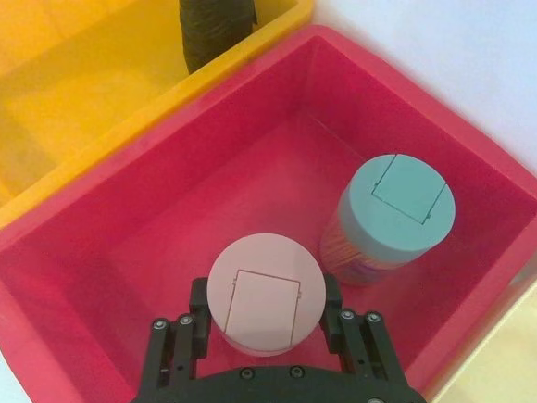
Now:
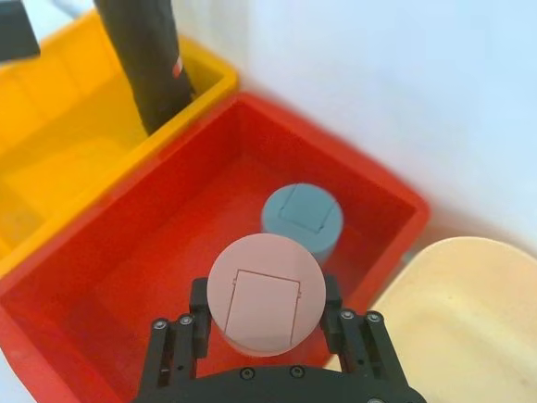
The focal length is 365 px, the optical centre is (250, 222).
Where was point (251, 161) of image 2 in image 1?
[311, 118]
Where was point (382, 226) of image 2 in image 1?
[477, 219]
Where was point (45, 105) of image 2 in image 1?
[63, 18]
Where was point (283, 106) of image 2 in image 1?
[369, 50]
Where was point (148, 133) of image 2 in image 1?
[190, 70]
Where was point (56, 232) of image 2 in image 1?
[69, 180]
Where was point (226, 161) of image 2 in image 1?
[282, 115]
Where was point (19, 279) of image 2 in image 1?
[18, 237]
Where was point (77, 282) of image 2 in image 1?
[90, 244]
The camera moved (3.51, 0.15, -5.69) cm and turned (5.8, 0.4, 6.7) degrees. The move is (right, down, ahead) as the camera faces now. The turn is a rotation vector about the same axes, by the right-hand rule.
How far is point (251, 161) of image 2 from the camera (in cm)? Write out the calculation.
Same point in image 1: (311, 118)
Lens distortion: small
Without the rotation = (311, 118) rotated by (-5.8, -0.4, -6.7) degrees = (297, 151)
Disparity in x = 297 - 251 = 46 px
Pixels from centre = 297 - 250 = 47 px
Depth = (focal length * move right - pixels from centre * move ahead) / disparity = (365 * 3.51 - 47 * (-5.69)) / 46 = (1281.15 - (-267.43)) / 46 = 1548.58 / 46 = 33.7 cm
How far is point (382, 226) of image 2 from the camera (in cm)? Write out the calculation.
Same point in image 1: (477, 219)
Lens distortion: small
Without the rotation = (477, 219) rotated by (-5.8, -0.4, -6.7) degrees = (474, 230)
Disparity in x = 474 - 382 = 92 px
Pixels from centre = 474 - 250 = 224 px
Depth = (focal length * move right - pixels from centre * move ahead) / disparity = (365 * 3.51 - 224 * (-5.69)) / 92 = (1281.15 - (-1274.56)) / 92 = 2555.71 / 92 = 27.8 cm
